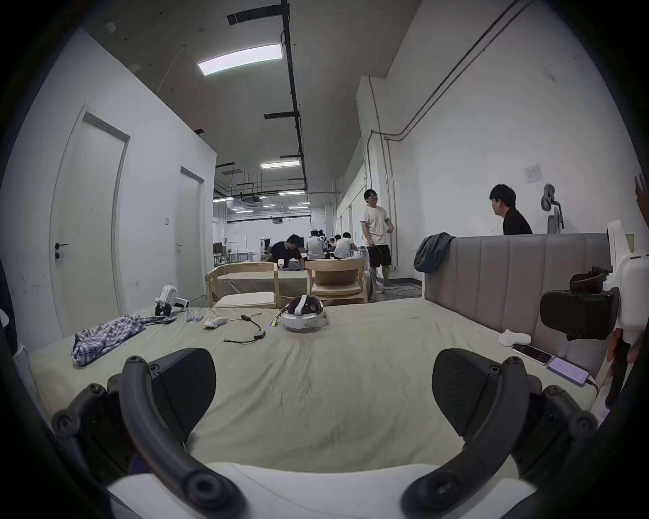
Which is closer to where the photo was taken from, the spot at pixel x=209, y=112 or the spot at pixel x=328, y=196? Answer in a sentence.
Looking at the spot at pixel x=209, y=112 and the spot at pixel x=328, y=196, what sits nearer the lens is the spot at pixel x=209, y=112.
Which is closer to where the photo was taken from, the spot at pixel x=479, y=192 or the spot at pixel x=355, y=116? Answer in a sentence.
Looking at the spot at pixel x=479, y=192 and the spot at pixel x=355, y=116, what sits nearer the lens is the spot at pixel x=479, y=192.
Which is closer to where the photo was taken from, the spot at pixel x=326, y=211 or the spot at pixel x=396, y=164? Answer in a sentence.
Looking at the spot at pixel x=326, y=211 and the spot at pixel x=396, y=164, what sits nearer the lens is the spot at pixel x=396, y=164.
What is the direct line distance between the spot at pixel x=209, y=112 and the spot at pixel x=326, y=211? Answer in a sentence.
The spot at pixel x=326, y=211 lies at a distance from the spot at pixel x=209, y=112 of about 5.56 m.
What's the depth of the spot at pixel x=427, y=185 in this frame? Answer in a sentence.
The camera's distance to the spot at pixel x=427, y=185 comes out to 2.99 m.
